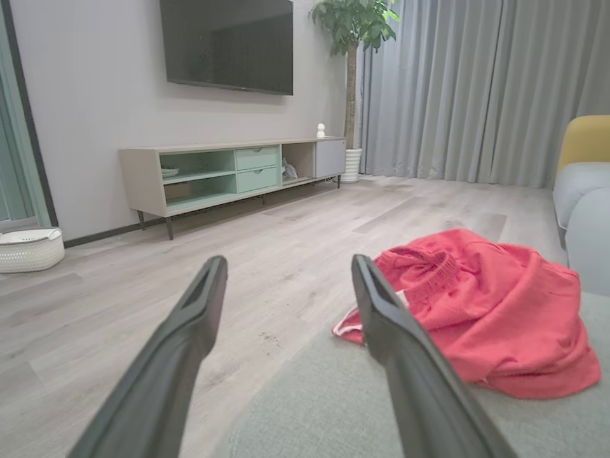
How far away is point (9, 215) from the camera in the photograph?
2.126 m

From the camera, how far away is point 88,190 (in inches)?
64.84

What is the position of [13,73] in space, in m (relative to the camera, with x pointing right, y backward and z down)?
(-1.262, -1.249, -0.679)

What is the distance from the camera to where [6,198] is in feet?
6.875

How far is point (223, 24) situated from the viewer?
203.5 centimetres

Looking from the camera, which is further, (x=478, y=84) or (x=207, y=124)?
(x=478, y=84)

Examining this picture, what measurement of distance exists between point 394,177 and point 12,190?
3.712m

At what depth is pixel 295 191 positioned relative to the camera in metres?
3.100

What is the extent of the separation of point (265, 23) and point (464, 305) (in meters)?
2.635

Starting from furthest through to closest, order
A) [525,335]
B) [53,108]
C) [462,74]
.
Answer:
[462,74]
[53,108]
[525,335]

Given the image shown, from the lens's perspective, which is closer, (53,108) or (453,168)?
(53,108)

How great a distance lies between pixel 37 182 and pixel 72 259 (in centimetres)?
42.1

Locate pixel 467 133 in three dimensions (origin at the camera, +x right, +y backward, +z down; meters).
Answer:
(1.719, -3.393, -1.006)

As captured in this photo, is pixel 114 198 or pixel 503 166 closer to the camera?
pixel 114 198

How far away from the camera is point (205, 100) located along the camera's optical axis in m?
2.136

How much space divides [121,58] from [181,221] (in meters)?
1.002

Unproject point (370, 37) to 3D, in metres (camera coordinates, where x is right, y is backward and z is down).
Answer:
(0.604, -2.965, -1.780)

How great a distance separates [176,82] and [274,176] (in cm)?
87.8

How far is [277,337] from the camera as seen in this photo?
92.4 centimetres

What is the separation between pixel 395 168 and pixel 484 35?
1532 millimetres

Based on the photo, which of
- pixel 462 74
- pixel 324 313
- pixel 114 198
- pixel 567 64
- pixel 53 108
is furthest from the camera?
pixel 462 74

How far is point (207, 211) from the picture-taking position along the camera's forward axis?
2.347 meters

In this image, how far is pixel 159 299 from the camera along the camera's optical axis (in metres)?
1.120
